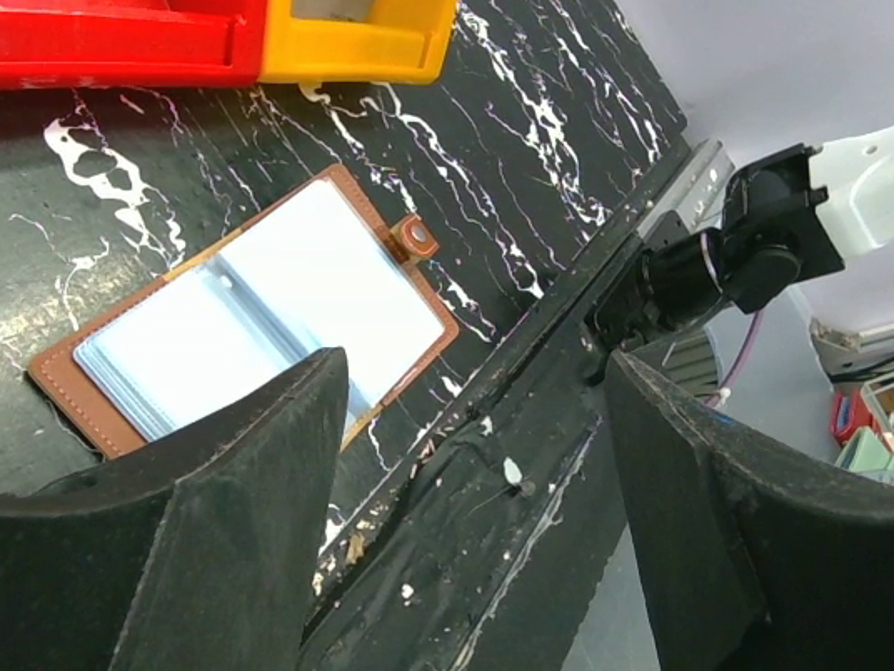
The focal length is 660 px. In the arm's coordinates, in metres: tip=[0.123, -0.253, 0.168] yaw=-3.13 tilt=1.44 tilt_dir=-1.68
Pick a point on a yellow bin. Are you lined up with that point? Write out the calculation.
Yellow bin: at (401, 47)
Going straight down, the gripper lands at: (202, 481)
Offset right in the image ~ 0.040 m
Offset up in the image ~ 0.230 m
Image right, in the arm's axes = (cos(yaw), sin(yaw)) = (cos(-3.13), sin(-3.13)) = (-1.000, -0.012)
Image up, in the arm's axes = (-sin(yaw), cos(yaw)) = (0.012, -1.000)
Move = offset right * image right + offset up * image up = 0.040 * (-1.000, -0.012) + 0.230 * (0.012, -1.000) = (-0.037, -0.230) m
New position = tip + move = (0.123, -0.253) + (-0.037, -0.230) = (0.086, -0.483) m
Length of the move = sqrt((-0.037)**2 + (-0.230)**2) = 0.233 m
Lined up (within 0.02 m)? 0.233 >= 0.02, so no
